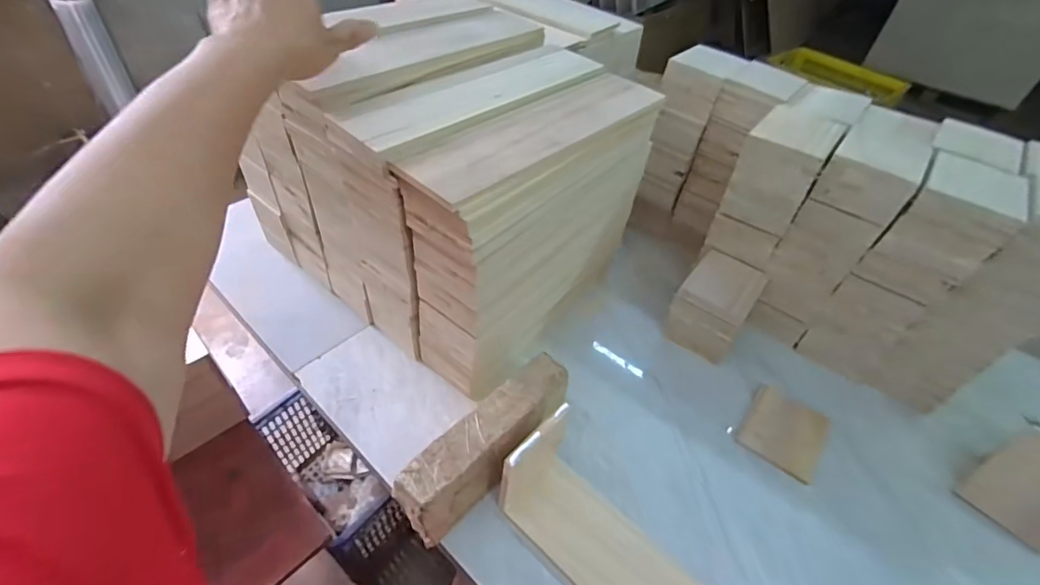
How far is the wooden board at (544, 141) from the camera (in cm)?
47.6
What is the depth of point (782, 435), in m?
0.58
